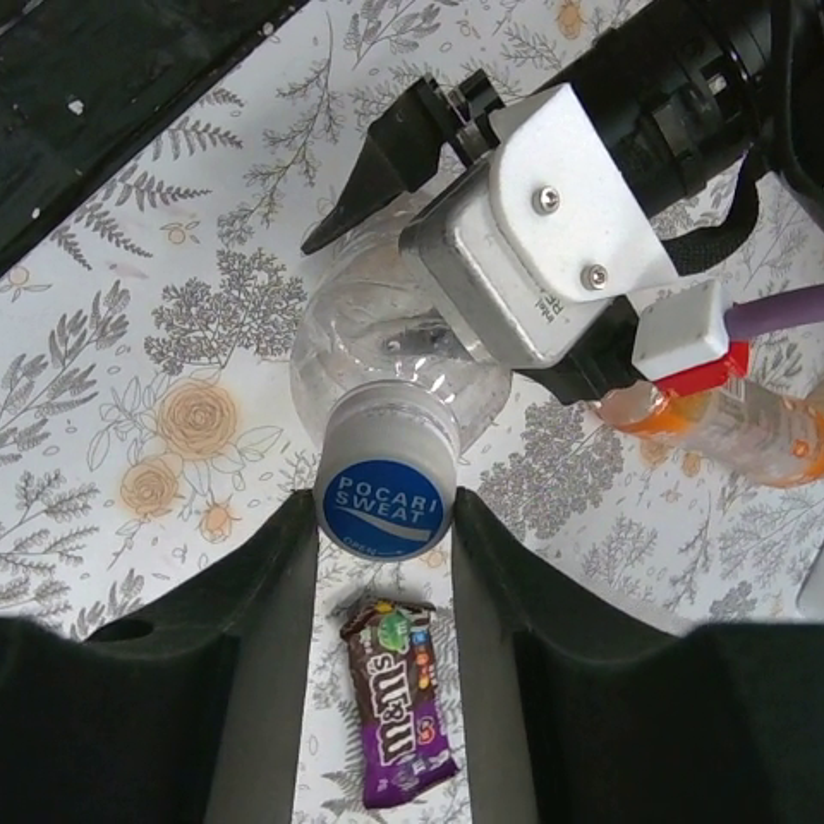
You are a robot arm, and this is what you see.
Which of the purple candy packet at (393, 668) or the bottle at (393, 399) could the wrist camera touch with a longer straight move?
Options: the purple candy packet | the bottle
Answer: the purple candy packet
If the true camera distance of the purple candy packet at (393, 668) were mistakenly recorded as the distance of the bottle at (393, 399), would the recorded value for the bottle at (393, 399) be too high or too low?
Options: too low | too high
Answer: too high
